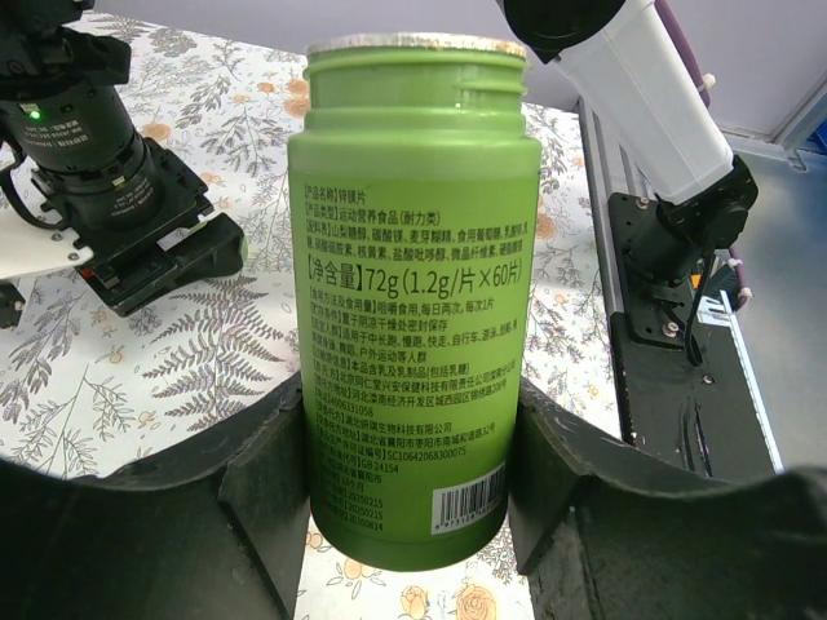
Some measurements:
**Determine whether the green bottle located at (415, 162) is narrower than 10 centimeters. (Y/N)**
Y

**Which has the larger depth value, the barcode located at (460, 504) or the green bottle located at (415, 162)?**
I'd go with the barcode.

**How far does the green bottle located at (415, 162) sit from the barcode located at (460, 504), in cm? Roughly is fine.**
Roughly 7 centimeters.

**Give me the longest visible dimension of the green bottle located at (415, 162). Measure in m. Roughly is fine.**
0.10 meters or so.

